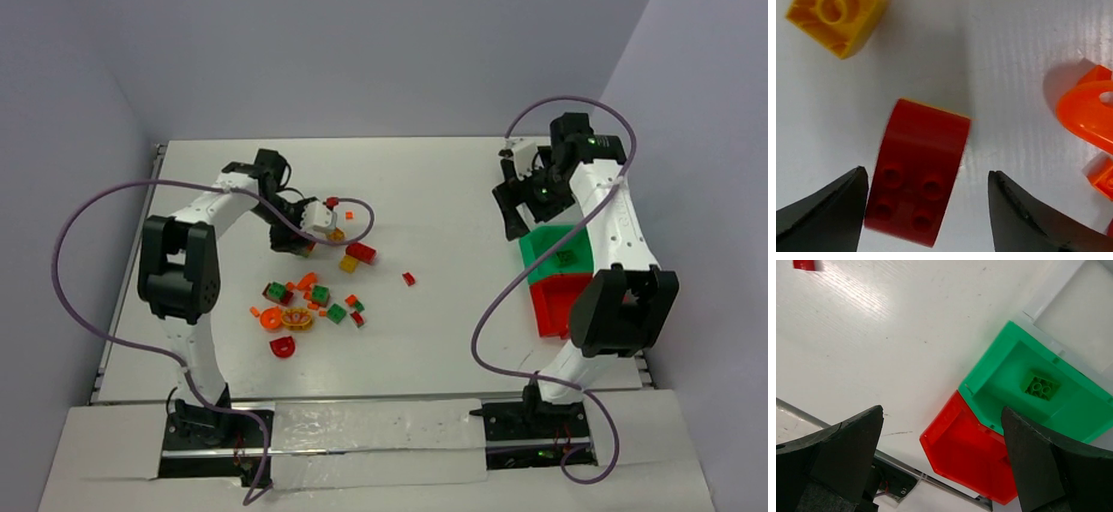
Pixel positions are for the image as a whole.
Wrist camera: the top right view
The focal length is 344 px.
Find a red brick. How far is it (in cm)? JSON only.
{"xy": [917, 173], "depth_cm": 13.3}
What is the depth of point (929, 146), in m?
0.132
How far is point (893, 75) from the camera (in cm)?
17.8
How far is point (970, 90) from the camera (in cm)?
17.6
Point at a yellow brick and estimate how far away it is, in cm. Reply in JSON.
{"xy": [834, 5], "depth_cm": 15.4}
